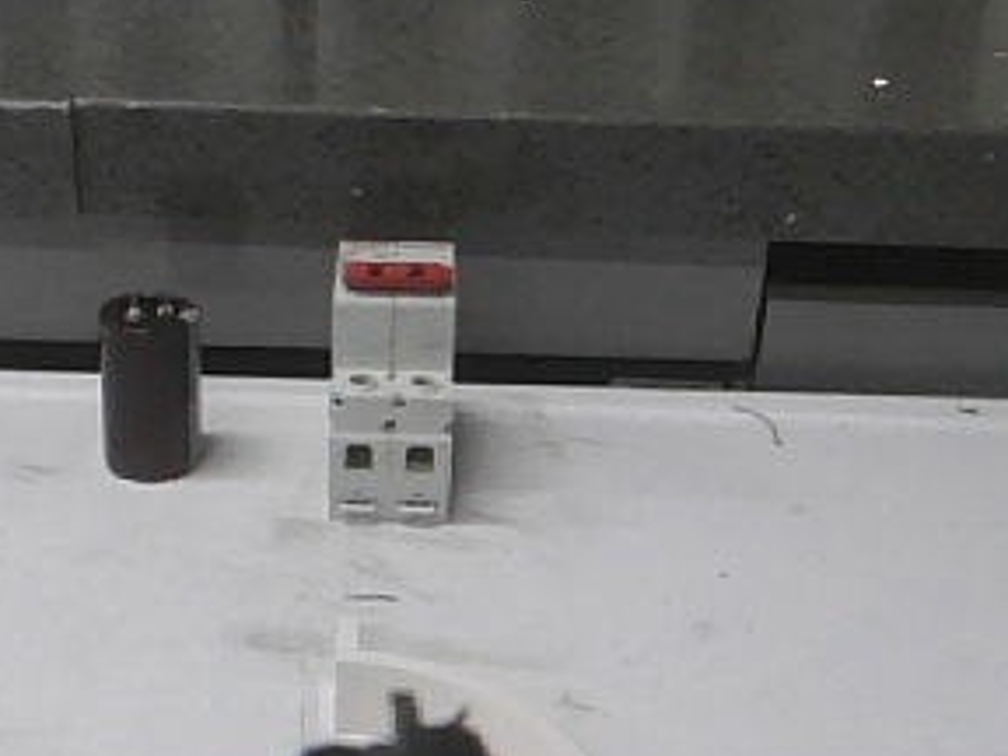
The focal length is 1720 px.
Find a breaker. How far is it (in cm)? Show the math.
Location: (390, 288)
Edge pixels: (334, 381), (453, 383)
Size in pixels = sqrt((453 - 334)^2 + (383 - 381)^2) = 119 px
True size ≈ 3.4 cm
Distance from the camera = focal length * true size / size in pixels = 1720 * 3.4 / 119 = 49.1 cm
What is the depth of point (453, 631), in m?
0.457
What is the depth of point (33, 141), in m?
0.547
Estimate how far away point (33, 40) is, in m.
0.609
